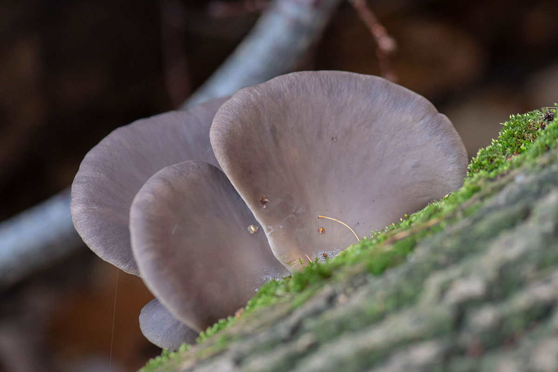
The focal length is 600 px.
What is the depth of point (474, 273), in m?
0.129
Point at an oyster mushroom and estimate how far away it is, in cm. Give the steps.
Pixel: (258, 188)
Edge pixels: (91, 247), (448, 122)
Span in the image = √((448 - 91)² + (247 - 122)²) = 378 px
Actual span ≈ 11.5 cm
Depth = focal length · actual span / span in the image = 600 · 11.5 / 378 = 18.3 cm
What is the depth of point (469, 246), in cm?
13.4
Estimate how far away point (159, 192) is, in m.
0.163
